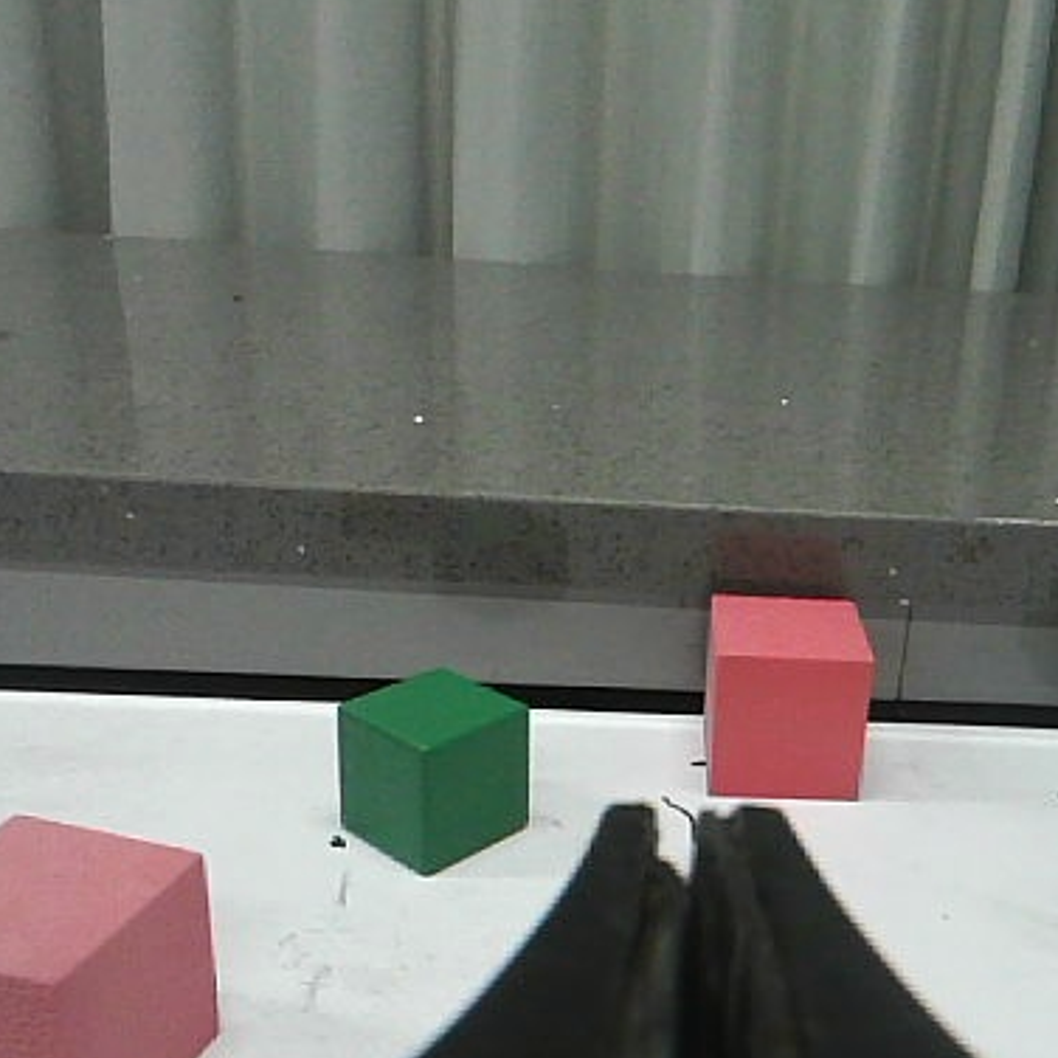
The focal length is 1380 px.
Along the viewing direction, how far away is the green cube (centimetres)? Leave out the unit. 45.7
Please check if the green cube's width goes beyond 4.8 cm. Yes.
